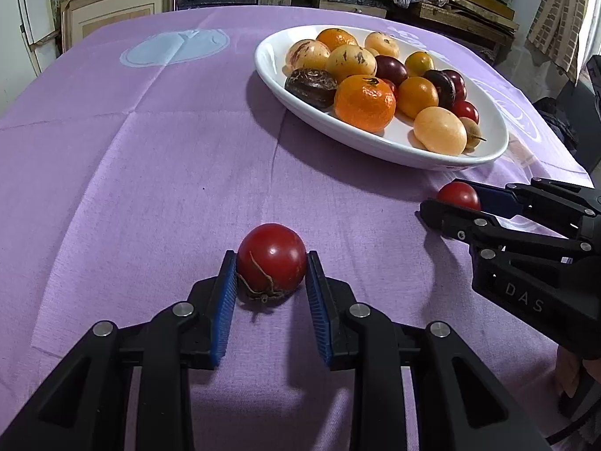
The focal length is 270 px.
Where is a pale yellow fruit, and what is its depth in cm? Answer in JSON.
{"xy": [438, 127], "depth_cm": 16.6}
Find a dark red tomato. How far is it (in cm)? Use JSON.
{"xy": [272, 259], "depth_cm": 10.7}
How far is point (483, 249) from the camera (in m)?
0.093
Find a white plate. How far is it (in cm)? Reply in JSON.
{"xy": [392, 145], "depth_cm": 14.3}
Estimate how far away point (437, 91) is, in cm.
19.7
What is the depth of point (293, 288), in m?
0.112
